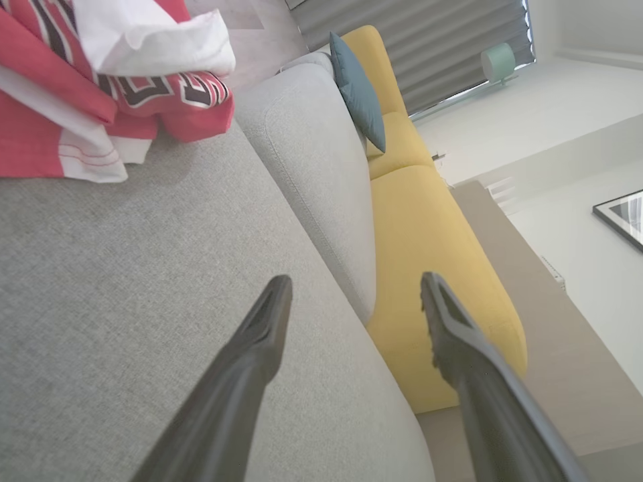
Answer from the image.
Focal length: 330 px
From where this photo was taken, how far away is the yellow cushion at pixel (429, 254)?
The camera is 99.7 centimetres from the yellow cushion at pixel (429, 254).

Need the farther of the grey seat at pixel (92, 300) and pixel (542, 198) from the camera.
The more distant is pixel (542, 198).

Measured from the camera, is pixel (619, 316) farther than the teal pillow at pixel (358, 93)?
No.

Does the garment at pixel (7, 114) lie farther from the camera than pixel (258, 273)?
No.

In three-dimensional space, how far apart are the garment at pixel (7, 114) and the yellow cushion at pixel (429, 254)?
Roughly 97.8 centimetres in a straight line.

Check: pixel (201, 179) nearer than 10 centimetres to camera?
No.

